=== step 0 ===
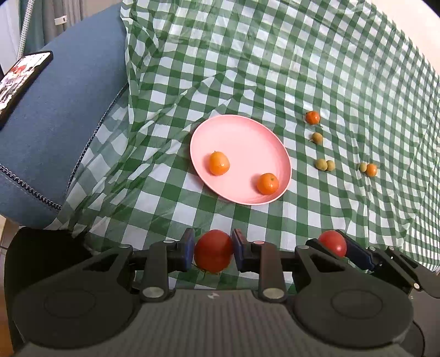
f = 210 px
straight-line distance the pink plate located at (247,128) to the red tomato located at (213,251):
13.2in.
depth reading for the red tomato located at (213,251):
5.0in.
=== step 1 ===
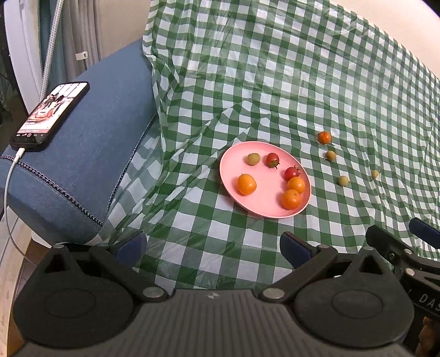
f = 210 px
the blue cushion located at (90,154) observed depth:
9.3in.
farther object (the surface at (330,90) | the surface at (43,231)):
The surface at (330,90).
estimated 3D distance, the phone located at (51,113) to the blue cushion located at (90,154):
3.7in.
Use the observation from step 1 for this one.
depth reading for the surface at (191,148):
17.4in.
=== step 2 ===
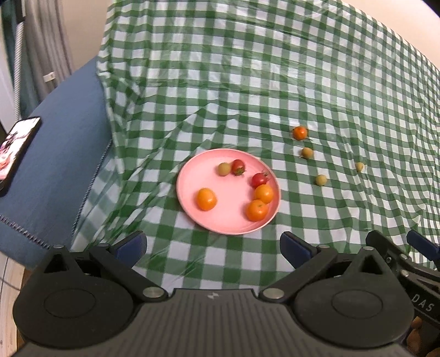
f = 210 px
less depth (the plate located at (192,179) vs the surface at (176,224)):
The surface at (176,224).
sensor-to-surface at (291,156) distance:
19.0in.
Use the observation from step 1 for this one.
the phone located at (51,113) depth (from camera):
8.2in.
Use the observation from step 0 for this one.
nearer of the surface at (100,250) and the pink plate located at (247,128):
The surface at (100,250).
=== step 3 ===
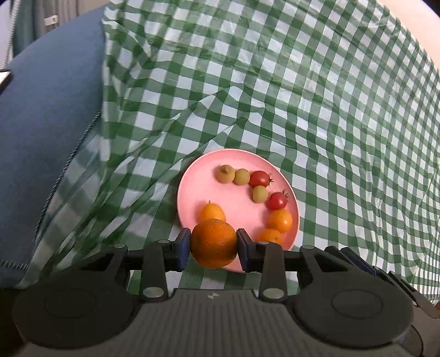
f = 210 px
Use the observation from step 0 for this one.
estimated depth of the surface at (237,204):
13.4in.
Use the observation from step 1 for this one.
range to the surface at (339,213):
15.4in.
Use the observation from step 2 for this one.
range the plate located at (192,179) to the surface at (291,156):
10.1in.
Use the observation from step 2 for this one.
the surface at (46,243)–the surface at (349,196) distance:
23.6in.
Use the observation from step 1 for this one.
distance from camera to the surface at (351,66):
20.6in.
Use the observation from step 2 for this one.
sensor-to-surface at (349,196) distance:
16.3in.
